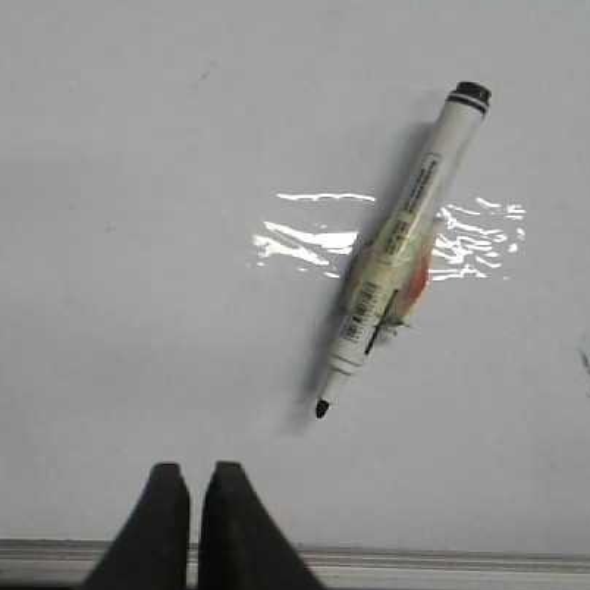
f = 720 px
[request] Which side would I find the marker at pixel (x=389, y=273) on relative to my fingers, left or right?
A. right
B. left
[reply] A
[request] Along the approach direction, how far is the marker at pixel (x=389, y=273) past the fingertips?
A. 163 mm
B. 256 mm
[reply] A
